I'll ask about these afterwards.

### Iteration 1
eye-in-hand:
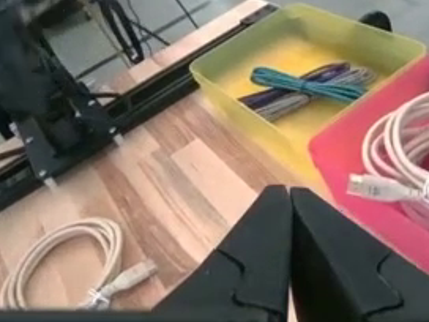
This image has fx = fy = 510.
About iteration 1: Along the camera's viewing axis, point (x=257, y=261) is 73 millimetres out.

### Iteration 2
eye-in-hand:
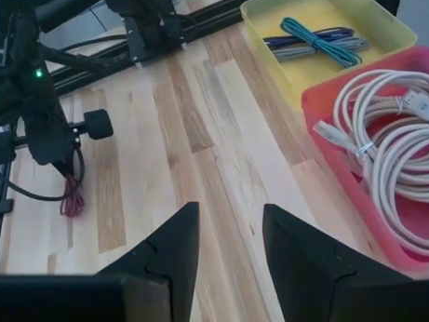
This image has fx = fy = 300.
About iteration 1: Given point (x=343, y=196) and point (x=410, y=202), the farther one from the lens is point (x=343, y=196).
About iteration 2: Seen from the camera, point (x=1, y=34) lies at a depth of 357 millimetres.
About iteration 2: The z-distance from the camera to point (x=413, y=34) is 436 millimetres.
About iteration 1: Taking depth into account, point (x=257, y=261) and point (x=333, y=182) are 421 millimetres apart.
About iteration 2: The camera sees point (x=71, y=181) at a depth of 508 millimetres.
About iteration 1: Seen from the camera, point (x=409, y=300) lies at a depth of 62 millimetres.
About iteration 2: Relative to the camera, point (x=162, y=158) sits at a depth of 511 millimetres.
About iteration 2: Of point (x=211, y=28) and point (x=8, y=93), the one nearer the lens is point (x=8, y=93).
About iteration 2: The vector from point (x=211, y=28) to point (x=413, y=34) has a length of 373 millimetres.
